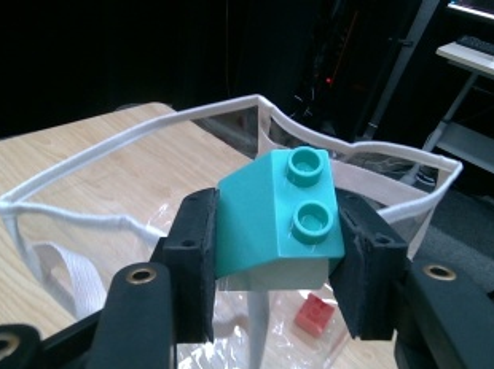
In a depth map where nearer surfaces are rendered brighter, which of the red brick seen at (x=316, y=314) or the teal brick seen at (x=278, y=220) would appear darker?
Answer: the red brick
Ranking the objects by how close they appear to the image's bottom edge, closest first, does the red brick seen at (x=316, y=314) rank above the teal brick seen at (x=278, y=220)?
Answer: yes
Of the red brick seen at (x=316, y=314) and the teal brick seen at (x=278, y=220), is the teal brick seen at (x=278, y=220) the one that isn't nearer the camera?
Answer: no
